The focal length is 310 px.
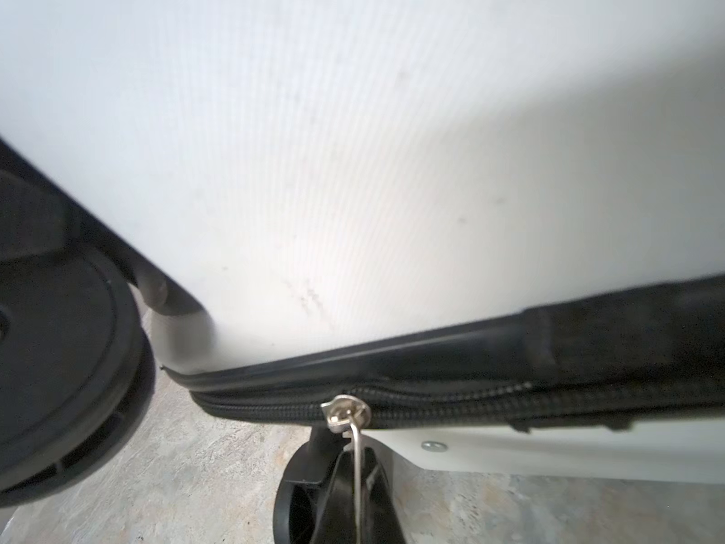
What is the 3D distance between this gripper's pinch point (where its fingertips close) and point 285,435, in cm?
18.7

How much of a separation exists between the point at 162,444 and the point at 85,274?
0.361m

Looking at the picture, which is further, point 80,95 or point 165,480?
point 165,480

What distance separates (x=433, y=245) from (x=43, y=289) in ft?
0.283

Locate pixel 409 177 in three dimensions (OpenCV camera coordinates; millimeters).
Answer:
(7, -12, 45)

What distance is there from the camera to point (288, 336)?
0.082 meters

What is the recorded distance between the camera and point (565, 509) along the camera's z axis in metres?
0.140

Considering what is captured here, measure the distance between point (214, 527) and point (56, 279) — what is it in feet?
0.858

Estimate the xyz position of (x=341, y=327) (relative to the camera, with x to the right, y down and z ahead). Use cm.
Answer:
(-0.5, 1.3, 7.3)

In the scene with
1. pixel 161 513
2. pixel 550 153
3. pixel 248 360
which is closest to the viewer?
pixel 550 153

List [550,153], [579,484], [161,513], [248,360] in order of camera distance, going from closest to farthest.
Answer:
[550,153] → [248,360] → [579,484] → [161,513]

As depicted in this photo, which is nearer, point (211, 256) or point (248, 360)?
point (211, 256)

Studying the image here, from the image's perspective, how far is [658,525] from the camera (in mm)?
124

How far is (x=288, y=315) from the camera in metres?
0.075

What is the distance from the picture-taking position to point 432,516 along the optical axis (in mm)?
164

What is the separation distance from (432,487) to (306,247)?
17.5 centimetres

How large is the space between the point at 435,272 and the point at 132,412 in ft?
0.297

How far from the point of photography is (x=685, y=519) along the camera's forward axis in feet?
0.401

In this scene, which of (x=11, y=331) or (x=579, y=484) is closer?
(x=11, y=331)

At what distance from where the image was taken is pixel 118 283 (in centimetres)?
7.5

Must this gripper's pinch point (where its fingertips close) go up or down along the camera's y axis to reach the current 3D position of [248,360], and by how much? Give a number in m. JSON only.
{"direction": "up", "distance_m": 0.029}

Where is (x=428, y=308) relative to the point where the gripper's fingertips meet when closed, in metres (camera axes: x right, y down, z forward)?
(0.018, -0.049, -0.029)

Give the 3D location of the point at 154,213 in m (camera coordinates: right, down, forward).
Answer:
(-0.040, -0.010, 0.058)

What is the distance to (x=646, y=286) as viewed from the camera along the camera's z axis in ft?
0.168

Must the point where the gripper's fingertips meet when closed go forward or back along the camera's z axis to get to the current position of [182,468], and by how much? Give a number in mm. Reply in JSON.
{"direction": "forward", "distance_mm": 203}

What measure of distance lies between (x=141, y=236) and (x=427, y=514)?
189 millimetres

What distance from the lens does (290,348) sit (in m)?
0.086
